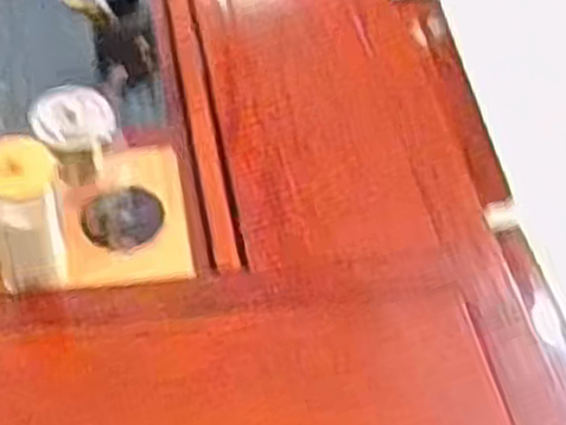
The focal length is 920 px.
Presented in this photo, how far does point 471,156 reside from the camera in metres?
1.52

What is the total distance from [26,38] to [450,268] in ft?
2.15

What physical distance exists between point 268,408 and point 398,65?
485 millimetres

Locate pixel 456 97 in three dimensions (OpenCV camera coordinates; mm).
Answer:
(280, -189, 1563)

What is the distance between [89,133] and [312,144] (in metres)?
0.26

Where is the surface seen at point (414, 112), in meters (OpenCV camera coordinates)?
(0.150, -0.117, 1.098)

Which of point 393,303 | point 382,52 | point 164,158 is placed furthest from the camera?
point 382,52

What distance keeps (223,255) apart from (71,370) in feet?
0.65

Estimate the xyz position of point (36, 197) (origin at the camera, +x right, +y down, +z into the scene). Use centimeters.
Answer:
(-22.8, -1.3, 83.7)

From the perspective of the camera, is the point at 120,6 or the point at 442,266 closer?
the point at 442,266

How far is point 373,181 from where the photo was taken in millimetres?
1042

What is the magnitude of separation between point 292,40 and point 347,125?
16.2 centimetres

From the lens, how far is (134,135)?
1.09 m

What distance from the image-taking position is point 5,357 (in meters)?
0.88

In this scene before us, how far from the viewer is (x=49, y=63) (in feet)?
3.99

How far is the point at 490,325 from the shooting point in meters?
0.93

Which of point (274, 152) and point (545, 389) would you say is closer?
point (545, 389)

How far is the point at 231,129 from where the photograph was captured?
108.3 centimetres

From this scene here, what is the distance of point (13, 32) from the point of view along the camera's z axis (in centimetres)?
124.7

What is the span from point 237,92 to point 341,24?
0.18m

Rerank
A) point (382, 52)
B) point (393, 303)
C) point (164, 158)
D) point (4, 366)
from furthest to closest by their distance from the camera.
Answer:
point (382, 52) → point (164, 158) → point (393, 303) → point (4, 366)

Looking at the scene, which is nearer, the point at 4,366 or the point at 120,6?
the point at 4,366

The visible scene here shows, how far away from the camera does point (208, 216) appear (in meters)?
1.00
